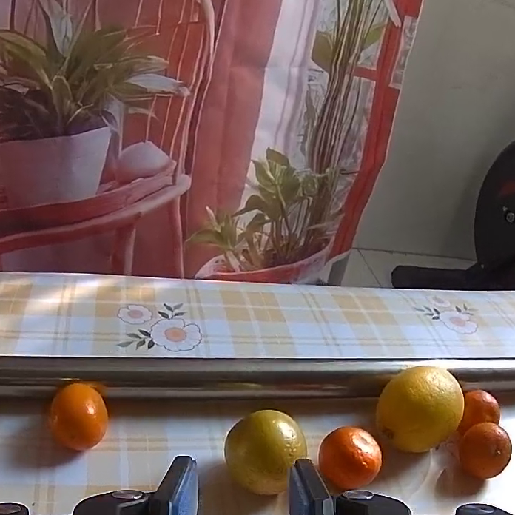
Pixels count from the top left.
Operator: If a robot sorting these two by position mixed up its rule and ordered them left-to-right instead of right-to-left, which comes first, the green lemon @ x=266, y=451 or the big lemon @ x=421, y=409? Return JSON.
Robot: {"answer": "the green lemon"}
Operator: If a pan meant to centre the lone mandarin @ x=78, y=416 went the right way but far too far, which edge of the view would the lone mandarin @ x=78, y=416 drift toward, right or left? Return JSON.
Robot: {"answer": "right"}
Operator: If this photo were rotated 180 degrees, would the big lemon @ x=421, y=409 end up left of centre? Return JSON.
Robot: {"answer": "yes"}
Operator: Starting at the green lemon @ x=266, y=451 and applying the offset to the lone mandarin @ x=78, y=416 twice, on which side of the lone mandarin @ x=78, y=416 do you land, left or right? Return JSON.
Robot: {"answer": "left"}
